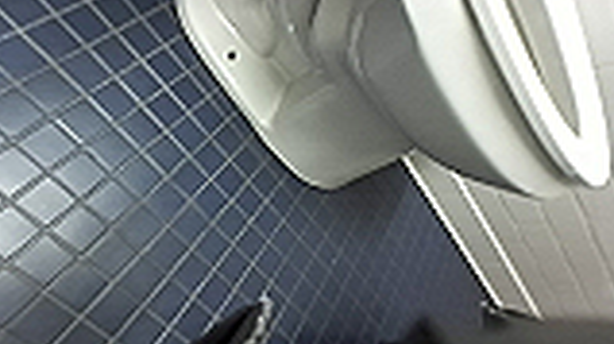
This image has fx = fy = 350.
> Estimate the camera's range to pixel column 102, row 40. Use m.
0.533
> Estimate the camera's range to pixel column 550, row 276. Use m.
1.013
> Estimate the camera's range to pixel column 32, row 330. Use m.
0.400
